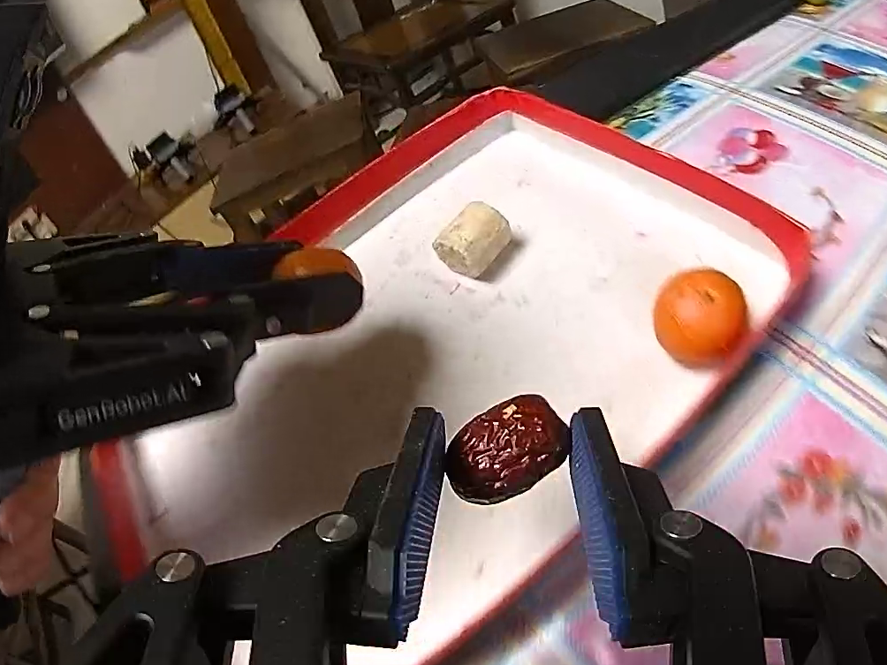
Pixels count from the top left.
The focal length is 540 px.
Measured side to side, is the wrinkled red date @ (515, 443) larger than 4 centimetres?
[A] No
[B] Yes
A
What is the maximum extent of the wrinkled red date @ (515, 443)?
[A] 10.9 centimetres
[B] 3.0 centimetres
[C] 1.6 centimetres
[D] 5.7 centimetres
B
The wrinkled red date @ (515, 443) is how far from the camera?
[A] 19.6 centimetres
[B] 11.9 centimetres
B
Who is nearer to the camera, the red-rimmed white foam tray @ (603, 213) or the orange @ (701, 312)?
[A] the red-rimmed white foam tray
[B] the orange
B
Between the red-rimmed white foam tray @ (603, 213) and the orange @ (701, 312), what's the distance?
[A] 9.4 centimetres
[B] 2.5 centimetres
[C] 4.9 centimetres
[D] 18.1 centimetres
A
